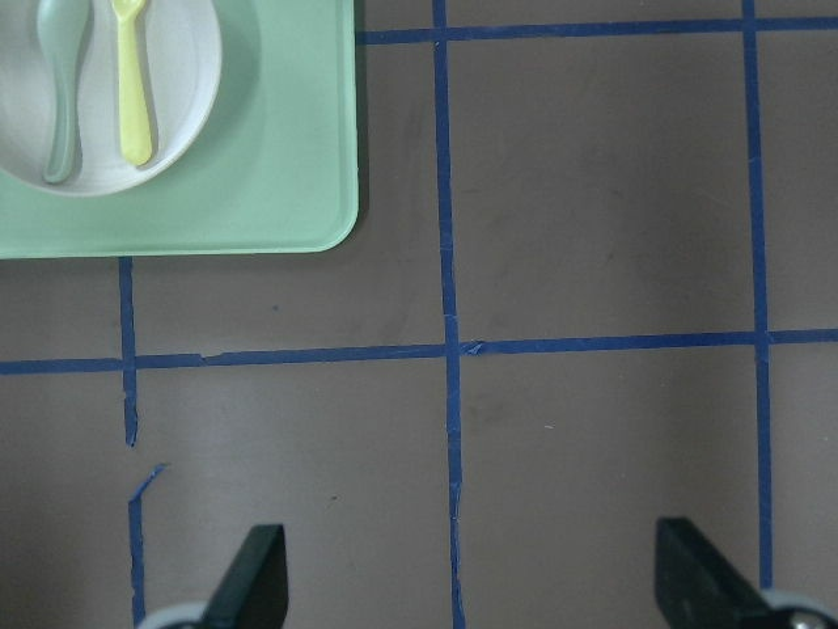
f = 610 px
Q: Relative move from jaws to the fork @ column 135, row 127? Use mm. A rough figure will do. Answer in JSON. Positive means right and down and forward.
A: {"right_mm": -224, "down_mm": -166, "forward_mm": 301}
Q: Do I correct left or right to get aligned with the plate @ column 178, row 29? Answer in JSON.
A: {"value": "left"}
Q: Along the tool's pointing axis, how far past the tip is the plate @ column 178, row 29? Use mm. A rough figure will do. Answer in JSON.
A: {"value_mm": 315}
